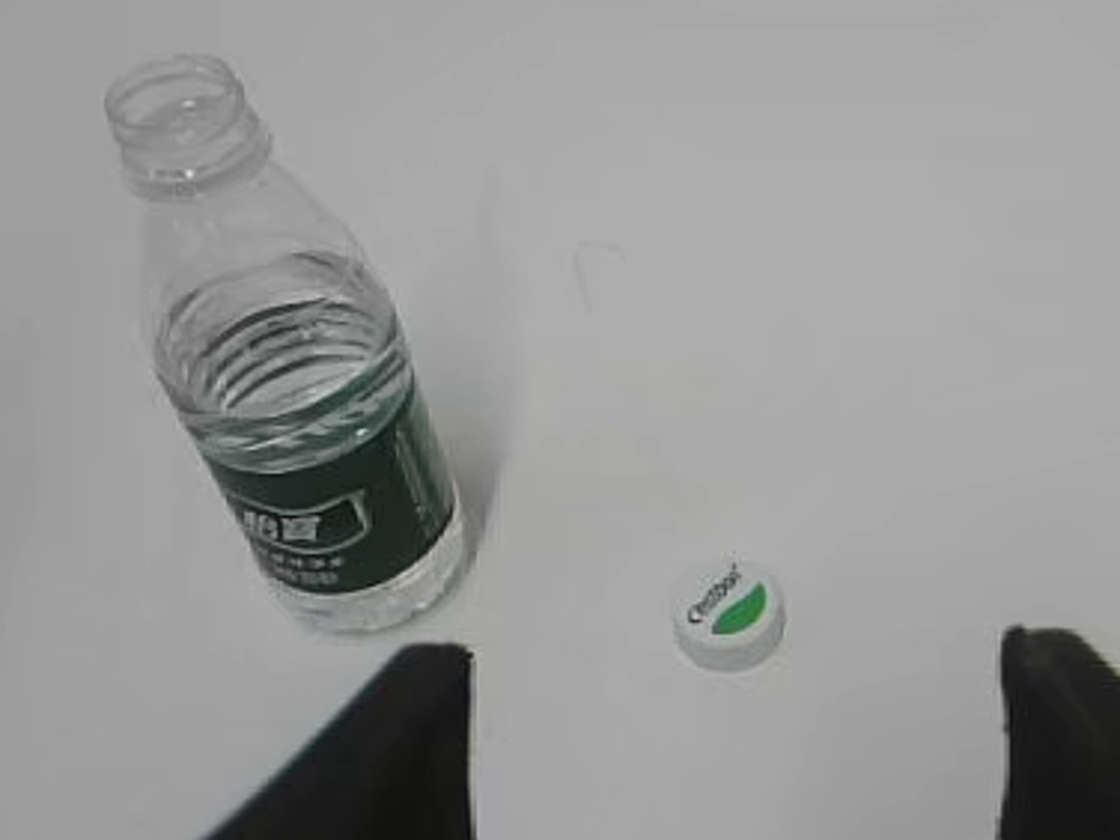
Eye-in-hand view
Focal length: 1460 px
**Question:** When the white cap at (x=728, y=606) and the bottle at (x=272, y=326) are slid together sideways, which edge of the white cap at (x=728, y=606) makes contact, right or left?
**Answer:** left

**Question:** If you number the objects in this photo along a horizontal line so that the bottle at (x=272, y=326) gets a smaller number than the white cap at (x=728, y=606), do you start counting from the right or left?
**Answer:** left

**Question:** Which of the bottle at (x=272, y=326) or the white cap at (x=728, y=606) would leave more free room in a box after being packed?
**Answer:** the white cap

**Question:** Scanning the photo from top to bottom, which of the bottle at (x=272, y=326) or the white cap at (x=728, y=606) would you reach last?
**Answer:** the white cap

